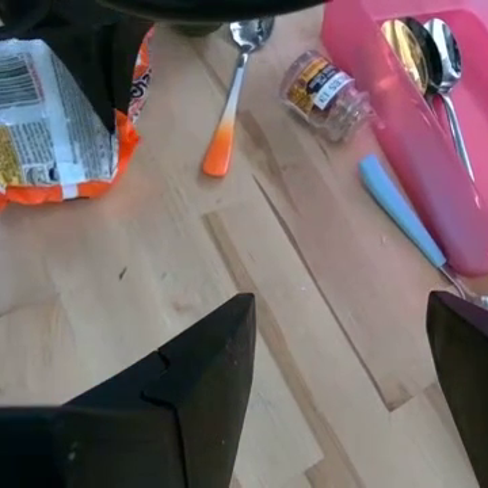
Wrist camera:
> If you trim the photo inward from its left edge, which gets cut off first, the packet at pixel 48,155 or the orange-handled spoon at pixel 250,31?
The packet
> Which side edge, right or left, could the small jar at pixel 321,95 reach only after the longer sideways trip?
Left
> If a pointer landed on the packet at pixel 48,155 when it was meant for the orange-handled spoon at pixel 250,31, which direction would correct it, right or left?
Right
